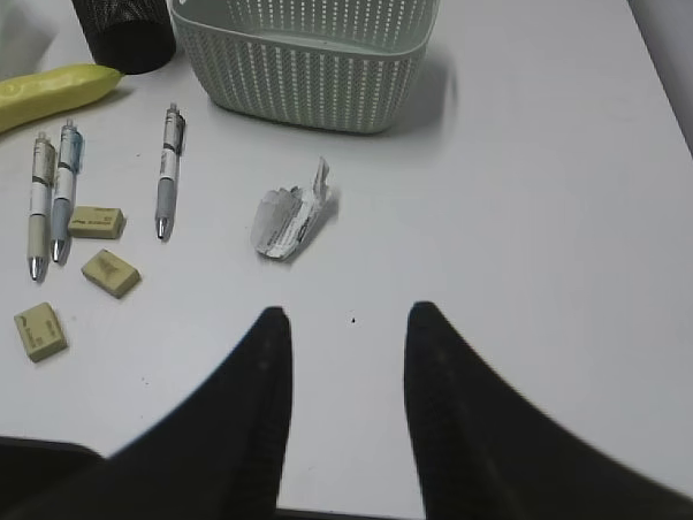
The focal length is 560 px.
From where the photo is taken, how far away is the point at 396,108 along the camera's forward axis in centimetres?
45.2

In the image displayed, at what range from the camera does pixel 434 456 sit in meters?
0.096

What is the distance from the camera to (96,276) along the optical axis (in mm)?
377

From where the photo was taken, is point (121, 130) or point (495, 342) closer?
point (495, 342)

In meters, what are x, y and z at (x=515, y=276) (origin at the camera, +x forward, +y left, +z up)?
(0.399, -0.119, -0.012)

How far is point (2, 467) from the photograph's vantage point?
321 millimetres

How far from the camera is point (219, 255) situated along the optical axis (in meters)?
0.401

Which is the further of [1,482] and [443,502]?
[1,482]

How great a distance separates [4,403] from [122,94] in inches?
10.74

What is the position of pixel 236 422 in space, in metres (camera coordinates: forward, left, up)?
(0.078, 0.015, -0.022)

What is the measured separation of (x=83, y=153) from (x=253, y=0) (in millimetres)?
209

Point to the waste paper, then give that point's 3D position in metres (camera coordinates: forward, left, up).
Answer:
[288, 219], at (0.406, 0.042, 0.029)

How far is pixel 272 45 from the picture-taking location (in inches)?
15.80

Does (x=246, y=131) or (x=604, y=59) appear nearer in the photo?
(x=246, y=131)

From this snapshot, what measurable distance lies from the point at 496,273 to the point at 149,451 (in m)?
0.355

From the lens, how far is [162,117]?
0.480 metres

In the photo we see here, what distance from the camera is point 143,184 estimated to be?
1.428ft

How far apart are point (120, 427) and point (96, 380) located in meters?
0.035
